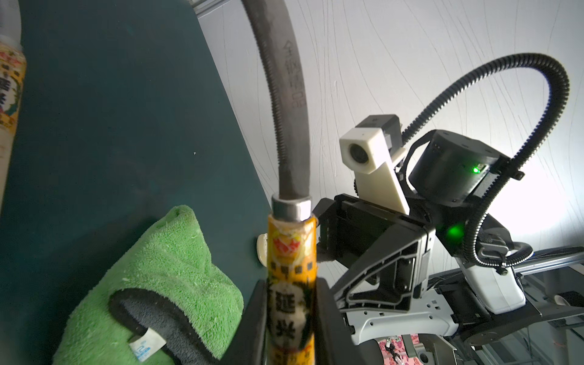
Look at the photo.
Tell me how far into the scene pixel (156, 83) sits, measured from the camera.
30.4 centimeters.
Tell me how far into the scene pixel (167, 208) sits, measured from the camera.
25.4 centimeters.
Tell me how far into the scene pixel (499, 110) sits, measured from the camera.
56.3 centimeters.
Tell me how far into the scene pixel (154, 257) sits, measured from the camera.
17.3 centimeters.
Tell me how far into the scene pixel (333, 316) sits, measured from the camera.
6.2 centimeters.
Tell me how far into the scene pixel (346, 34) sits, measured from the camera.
55.0 centimeters.
